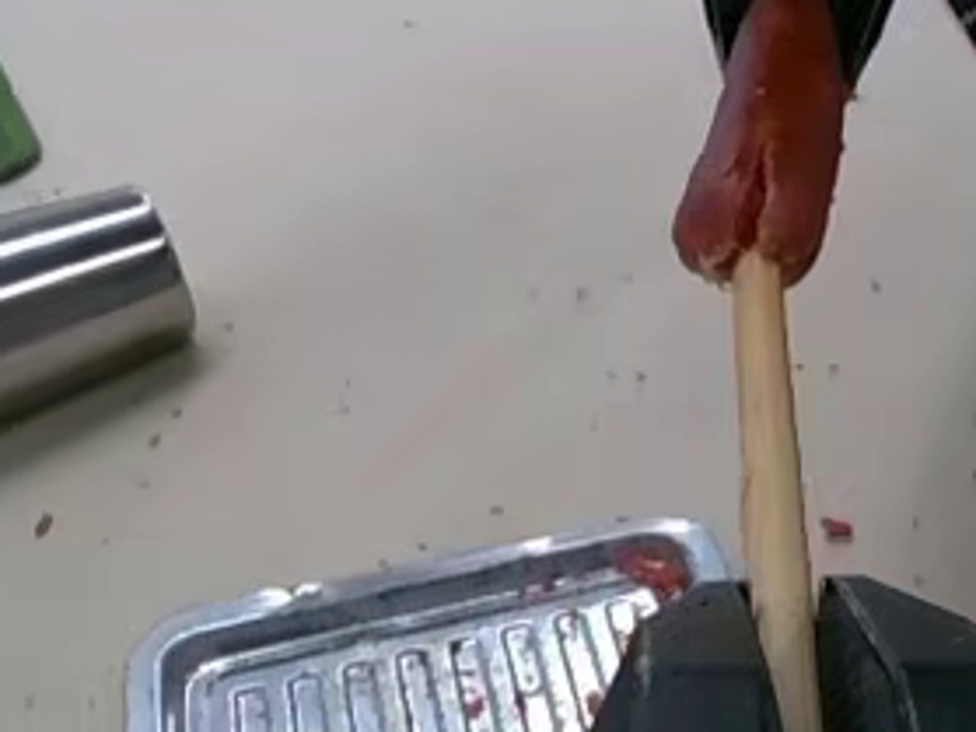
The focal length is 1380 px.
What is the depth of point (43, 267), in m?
0.368
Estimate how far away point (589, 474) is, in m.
0.351
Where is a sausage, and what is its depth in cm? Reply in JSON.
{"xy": [760, 117], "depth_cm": 15.4}
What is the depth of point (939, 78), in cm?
47.5
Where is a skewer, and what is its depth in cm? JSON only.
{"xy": [774, 499], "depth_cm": 10.4}
